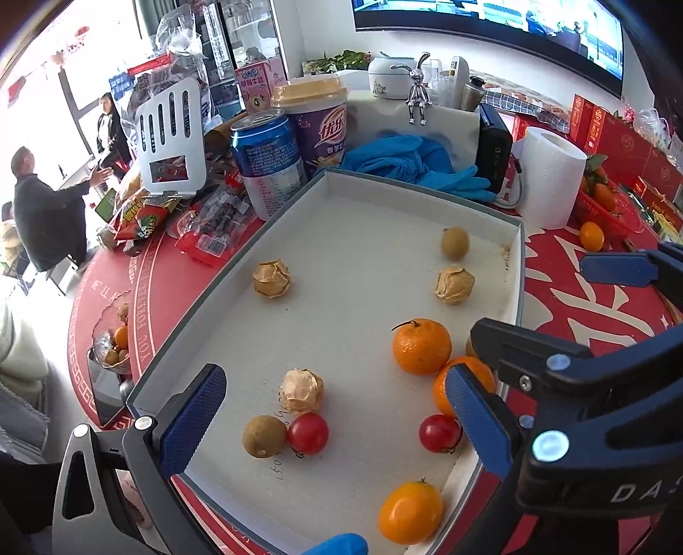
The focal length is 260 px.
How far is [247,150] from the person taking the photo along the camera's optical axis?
0.623 feet

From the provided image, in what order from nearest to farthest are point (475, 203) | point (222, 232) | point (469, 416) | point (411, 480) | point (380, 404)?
point (469, 416)
point (411, 480)
point (380, 404)
point (475, 203)
point (222, 232)

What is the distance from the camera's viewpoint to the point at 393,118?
0.227 meters

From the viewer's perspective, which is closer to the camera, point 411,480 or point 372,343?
point 411,480

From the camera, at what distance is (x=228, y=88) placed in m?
1.316

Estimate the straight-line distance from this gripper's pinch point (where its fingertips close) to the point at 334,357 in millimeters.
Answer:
34

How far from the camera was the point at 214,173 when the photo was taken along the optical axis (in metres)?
0.259

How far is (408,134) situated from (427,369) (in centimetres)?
23.1

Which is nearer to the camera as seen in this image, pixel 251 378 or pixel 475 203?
pixel 251 378

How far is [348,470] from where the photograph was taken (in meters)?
0.120

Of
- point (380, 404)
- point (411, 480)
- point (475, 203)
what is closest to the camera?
point (411, 480)

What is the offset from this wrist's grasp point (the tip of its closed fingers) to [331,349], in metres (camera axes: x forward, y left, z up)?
(0.036, 0.003, -0.004)

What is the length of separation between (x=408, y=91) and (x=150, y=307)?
1.093 feet

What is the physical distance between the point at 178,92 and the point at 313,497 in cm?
34.5

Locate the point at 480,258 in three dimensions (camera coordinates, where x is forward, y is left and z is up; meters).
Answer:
(0.197, -0.122, 0.026)

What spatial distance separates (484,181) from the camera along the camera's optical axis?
0.754 ft

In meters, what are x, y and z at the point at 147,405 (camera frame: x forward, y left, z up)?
(0.139, 0.136, -0.084)

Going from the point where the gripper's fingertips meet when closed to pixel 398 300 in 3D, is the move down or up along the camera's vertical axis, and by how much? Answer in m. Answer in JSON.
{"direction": "up", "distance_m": 0.026}

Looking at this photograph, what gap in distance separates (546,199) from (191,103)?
14.09 inches

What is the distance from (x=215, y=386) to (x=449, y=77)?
12.64 inches

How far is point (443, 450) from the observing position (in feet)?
0.359

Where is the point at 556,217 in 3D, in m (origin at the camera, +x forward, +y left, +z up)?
(0.197, -0.233, 0.075)

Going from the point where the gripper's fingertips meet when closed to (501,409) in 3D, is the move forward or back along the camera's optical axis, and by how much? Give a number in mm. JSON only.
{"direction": "back", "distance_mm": 65}

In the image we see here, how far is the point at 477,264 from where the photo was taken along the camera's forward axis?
195 millimetres

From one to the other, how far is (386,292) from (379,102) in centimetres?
20.3

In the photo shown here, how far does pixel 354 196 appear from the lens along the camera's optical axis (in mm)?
251

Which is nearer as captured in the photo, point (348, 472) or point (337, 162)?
point (348, 472)
